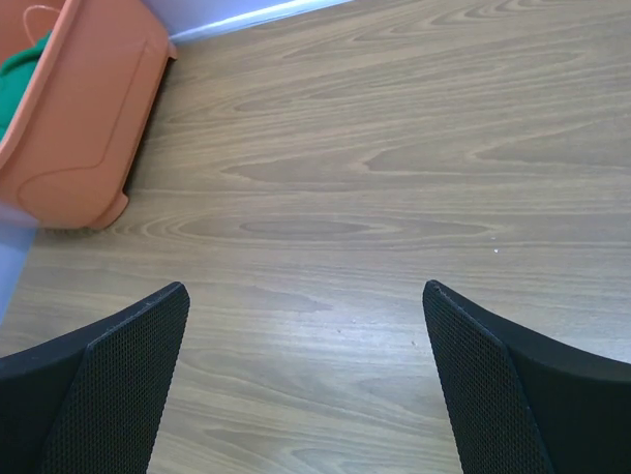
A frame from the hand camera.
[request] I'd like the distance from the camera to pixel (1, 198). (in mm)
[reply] 446
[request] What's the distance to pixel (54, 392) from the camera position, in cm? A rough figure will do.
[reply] 8
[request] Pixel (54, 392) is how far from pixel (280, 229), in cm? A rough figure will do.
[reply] 36
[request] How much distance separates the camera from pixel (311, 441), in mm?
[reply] 349
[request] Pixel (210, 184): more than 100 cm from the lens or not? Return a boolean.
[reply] False
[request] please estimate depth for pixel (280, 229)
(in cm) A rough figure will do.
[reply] 44
